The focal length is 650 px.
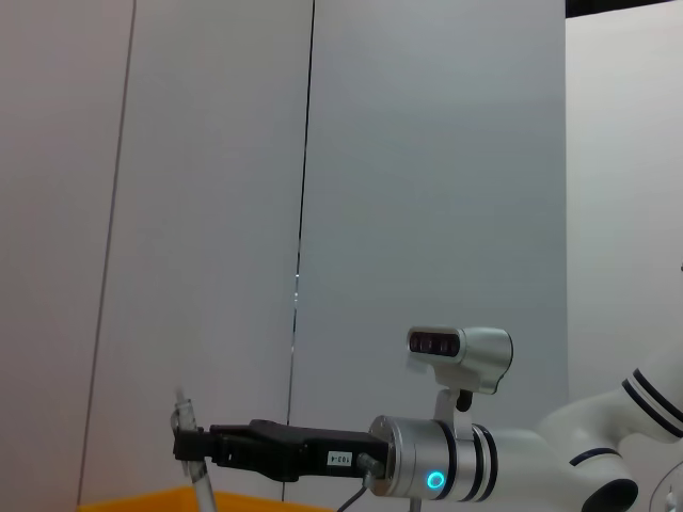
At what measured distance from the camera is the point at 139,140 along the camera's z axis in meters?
0.702

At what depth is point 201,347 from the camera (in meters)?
0.787

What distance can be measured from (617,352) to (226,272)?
162.3 centimetres

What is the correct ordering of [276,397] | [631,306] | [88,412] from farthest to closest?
[631,306], [276,397], [88,412]

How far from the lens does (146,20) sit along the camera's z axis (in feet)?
2.353

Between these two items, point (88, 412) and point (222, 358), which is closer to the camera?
point (88, 412)

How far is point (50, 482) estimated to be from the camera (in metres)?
0.588

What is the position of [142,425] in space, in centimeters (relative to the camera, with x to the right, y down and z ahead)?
(-20.3, 17.7, 69.4)

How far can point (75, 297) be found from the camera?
2.034 ft

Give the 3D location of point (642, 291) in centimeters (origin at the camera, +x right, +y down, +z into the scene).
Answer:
(97.7, 10.5, 208.0)

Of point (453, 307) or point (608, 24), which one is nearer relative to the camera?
point (453, 307)

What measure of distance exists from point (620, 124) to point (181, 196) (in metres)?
1.855

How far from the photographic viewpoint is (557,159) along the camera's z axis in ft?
3.004

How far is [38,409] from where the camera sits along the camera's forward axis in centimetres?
58.1

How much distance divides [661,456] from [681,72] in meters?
1.243

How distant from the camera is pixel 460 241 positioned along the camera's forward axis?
36.79 inches

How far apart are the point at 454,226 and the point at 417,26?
32.9 cm
